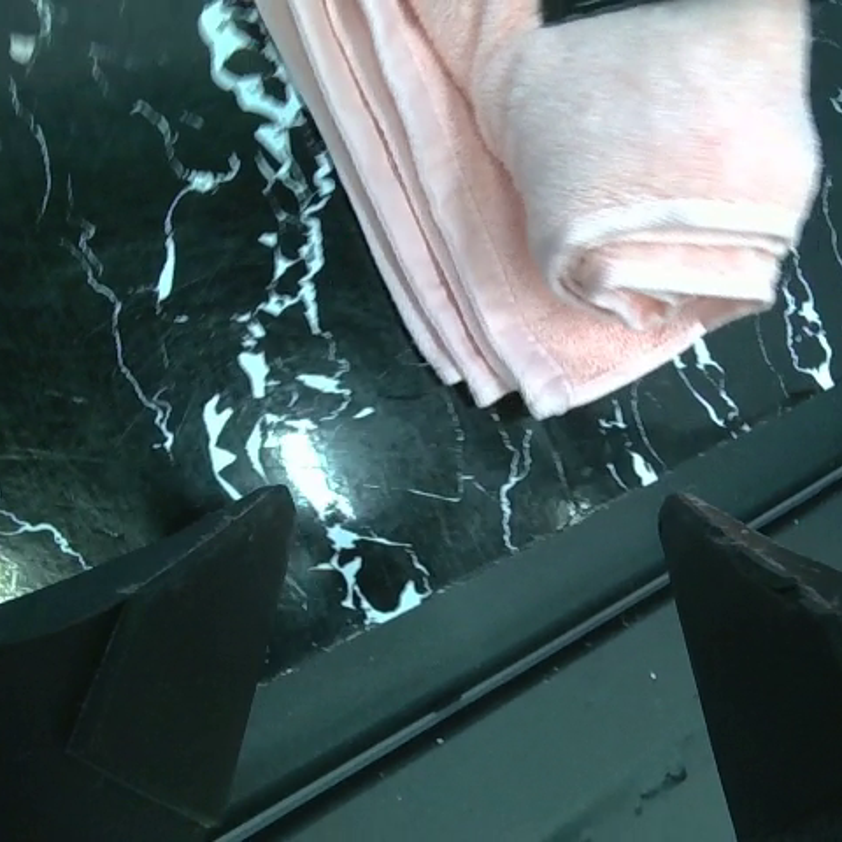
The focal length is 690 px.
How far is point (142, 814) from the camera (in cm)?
8.8
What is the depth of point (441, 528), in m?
0.227
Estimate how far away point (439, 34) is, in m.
0.197
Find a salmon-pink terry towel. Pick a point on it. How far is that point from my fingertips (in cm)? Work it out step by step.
Where the fingertips would meet: pixel (476, 516), depth ≈ 14.9 cm
Salmon-pink terry towel: pixel (581, 193), depth ≈ 17.2 cm
Ahead = object depth − fingertip depth = 17.2 − 14.9 = 2.3 cm
Right of the fingertips ≈ 2.6 cm
Down from the fingertips ≈ -7.8 cm
Total distance = √(ahead² + right² + down²) = √(2.3² + 2.6² + (-7.8)²) = 8.5 cm
